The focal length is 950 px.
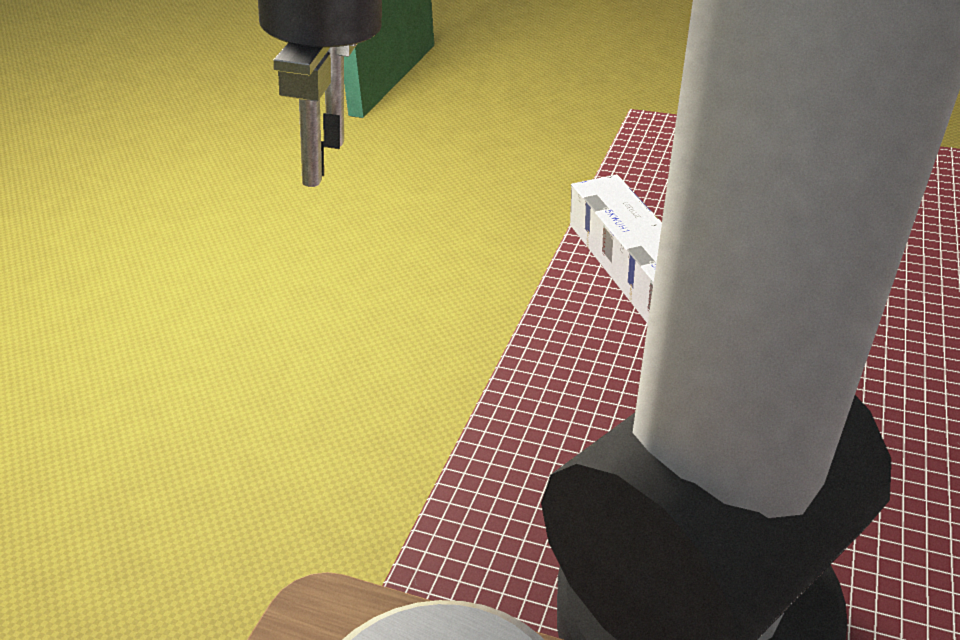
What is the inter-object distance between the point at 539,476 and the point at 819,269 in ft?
0.988

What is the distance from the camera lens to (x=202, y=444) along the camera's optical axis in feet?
6.290

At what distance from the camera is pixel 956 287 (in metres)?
0.693

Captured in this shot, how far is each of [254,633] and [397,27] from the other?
9.885ft

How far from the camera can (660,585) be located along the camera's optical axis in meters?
0.378

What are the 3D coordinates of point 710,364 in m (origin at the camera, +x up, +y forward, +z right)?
(-0.015, 0.325, 0.079)

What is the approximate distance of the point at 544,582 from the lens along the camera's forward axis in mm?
502

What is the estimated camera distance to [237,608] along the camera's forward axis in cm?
160.6

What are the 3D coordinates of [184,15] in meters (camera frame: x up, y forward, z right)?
(1.237, 3.853, -1.201)

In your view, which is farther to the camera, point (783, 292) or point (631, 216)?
point (631, 216)

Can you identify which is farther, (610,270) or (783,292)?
(610,270)

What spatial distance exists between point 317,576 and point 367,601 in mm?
25

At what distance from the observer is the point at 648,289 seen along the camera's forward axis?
656mm

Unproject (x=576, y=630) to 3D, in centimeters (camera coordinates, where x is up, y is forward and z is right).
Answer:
(-14.4, 44.0, 4.5)

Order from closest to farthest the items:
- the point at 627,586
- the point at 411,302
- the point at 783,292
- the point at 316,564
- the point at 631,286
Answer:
the point at 783,292 < the point at 627,586 < the point at 631,286 < the point at 316,564 < the point at 411,302

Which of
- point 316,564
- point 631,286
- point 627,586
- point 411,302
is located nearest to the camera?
point 627,586

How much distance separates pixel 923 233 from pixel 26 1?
4.220m

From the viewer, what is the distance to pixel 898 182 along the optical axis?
27.4 cm

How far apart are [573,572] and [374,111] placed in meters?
2.810

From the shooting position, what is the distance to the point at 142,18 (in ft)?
12.608

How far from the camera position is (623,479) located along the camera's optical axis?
0.364m

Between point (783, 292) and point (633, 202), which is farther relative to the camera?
point (633, 202)

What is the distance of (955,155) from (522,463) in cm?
53.8
